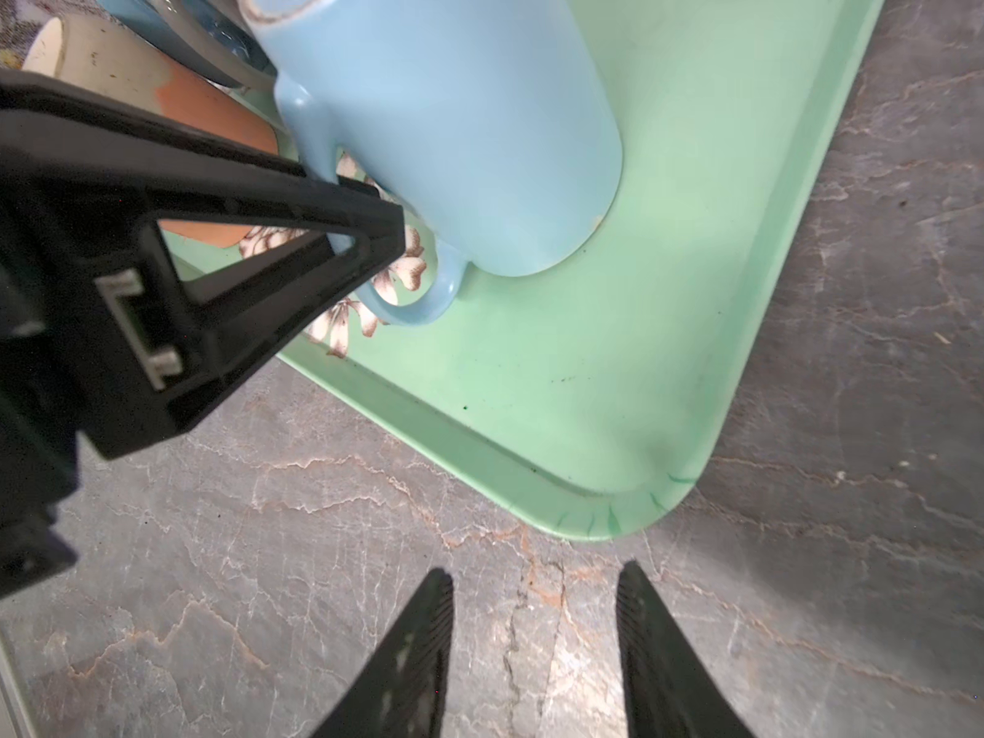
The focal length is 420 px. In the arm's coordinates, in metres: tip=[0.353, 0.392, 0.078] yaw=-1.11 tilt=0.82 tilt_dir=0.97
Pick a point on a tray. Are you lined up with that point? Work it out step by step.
Tray: pixel (564, 388)
Spot straight below the gripper: (609, 541)
Gap right in the picture ≈ -0.013 m
Gap up in the picture ≈ 0.052 m
Picture right, in the arm's axes = (cos(yaw), sin(yaw)) = (cos(-1.11), sin(-1.11)) = (0.445, -0.896)
Picture up, in the arm's axes = (-sin(yaw), cos(yaw)) = (0.896, 0.445)
Move = gap right * picture right + gap up * picture up = -0.013 * (0.445, -0.896) + 0.052 * (0.896, 0.445) = (0.041, 0.035) m
New position = tip + move = (0.353, 0.392) + (0.041, 0.035) = (0.394, 0.427) m
Length of the move = sqrt(0.041^2 + 0.035^2) = 0.054 m
Lined up (within 0.02 m)? 0.054 >= 0.02, so no
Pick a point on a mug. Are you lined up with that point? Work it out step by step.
Mug: pixel (458, 90)
Spot straight below the gripper: (609, 541)
Gap right in the picture ≈ -0.005 m
Gap up in the picture ≈ 0.109 m
Picture right, in the arm's axes = (cos(yaw), sin(yaw)) = (cos(-1.11), sin(-1.11)) = (0.445, -0.896)
Picture up, in the arm's axes = (-sin(yaw), cos(yaw)) = (0.896, 0.445)
Move = gap right * picture right + gap up * picture up = -0.005 * (0.445, -0.896) + 0.109 * (0.896, 0.445) = (0.095, 0.053) m
New position = tip + move = (0.353, 0.392) + (0.095, 0.053) = (0.448, 0.445) m
Length of the move = sqrt(0.095^2 + 0.053^2) = 0.109 m
Lined up (within 0.02 m)? 0.109 >= 0.02, so no
